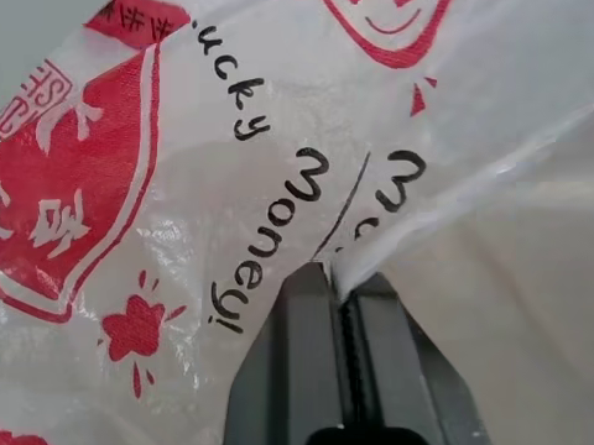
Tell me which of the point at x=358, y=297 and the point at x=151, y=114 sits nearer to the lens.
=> The point at x=358, y=297
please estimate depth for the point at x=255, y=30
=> 12.4 cm
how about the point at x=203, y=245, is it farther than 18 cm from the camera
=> No
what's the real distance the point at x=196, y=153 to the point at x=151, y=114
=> 1.7 cm
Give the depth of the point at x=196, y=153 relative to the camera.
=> 12.9 cm
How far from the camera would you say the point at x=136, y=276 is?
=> 13.1 cm
